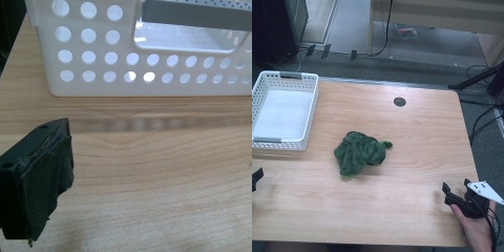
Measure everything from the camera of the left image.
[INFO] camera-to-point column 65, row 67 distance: 6.3 inches.
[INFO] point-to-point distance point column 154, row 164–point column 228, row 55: 4.0 inches.
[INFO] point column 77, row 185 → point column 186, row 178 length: 2.6 inches.
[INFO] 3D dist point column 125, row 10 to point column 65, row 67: 2.2 inches.
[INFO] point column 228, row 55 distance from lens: 6.5 inches.
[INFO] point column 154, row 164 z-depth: 5.7 inches.
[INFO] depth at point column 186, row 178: 5.5 inches.
